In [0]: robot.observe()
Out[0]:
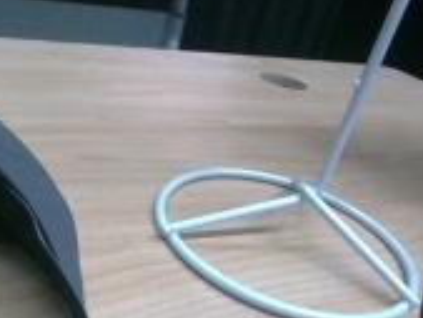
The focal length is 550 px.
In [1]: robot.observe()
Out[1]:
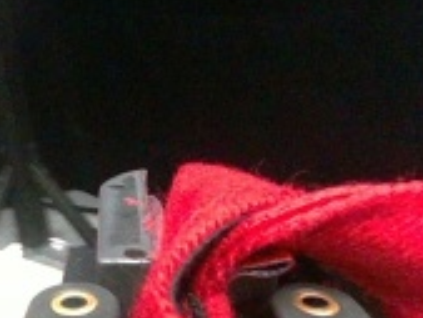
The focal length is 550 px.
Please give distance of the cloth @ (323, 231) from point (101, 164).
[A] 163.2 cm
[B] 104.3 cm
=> [A] 163.2 cm
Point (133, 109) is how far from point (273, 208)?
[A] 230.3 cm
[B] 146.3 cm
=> [B] 146.3 cm
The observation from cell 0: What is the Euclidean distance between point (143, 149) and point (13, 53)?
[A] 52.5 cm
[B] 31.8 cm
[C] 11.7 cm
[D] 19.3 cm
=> [D] 19.3 cm
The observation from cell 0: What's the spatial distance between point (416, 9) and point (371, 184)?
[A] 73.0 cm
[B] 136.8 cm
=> [B] 136.8 cm
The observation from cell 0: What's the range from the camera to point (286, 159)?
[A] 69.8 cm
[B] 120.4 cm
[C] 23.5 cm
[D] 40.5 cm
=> [D] 40.5 cm
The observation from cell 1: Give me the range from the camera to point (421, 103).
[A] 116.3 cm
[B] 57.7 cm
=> [A] 116.3 cm
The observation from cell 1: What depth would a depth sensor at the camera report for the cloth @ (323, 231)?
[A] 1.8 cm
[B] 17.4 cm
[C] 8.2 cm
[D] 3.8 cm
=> [C] 8.2 cm
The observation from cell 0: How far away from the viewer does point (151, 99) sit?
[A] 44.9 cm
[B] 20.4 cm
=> [A] 44.9 cm
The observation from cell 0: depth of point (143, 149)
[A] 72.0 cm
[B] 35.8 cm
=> [B] 35.8 cm
